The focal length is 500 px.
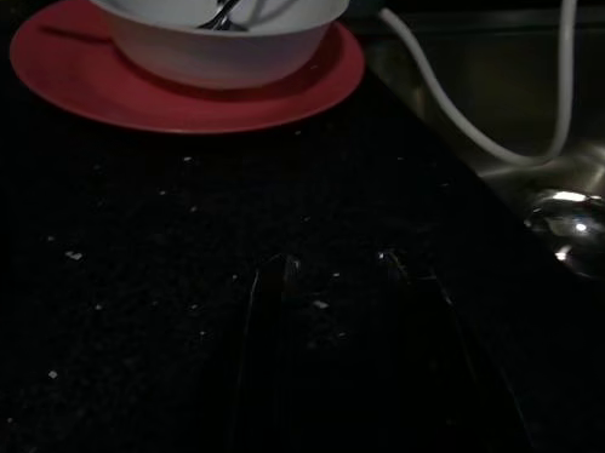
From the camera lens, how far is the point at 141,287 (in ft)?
0.63

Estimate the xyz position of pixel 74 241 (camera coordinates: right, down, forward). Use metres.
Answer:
(-0.095, 0.006, 0.204)

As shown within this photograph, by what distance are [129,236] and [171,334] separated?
0.05 metres

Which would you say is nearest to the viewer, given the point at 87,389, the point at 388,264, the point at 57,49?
the point at 388,264

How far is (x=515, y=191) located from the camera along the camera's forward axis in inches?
24.09

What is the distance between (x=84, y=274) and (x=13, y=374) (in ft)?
0.15

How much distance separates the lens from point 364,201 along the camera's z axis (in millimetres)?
247

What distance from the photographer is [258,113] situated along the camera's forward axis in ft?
0.93

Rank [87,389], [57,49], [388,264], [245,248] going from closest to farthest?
[388,264]
[87,389]
[245,248]
[57,49]

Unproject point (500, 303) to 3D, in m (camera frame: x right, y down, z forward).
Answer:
(0.083, 0.032, 0.208)

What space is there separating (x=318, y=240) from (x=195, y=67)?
119 millimetres

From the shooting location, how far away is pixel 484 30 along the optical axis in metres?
0.52

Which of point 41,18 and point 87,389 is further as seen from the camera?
point 41,18

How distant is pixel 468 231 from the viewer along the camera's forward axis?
0.24 m

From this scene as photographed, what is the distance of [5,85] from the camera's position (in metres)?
0.28

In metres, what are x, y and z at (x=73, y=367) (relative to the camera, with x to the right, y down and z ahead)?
(-0.077, 0.047, 0.164)

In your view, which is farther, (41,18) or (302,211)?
(41,18)

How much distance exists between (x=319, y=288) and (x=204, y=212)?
66 millimetres

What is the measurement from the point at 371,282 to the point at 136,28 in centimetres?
17.2

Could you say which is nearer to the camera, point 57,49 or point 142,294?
point 142,294

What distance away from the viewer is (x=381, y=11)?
1.478ft

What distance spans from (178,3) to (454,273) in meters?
0.25

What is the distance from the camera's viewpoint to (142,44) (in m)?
0.26
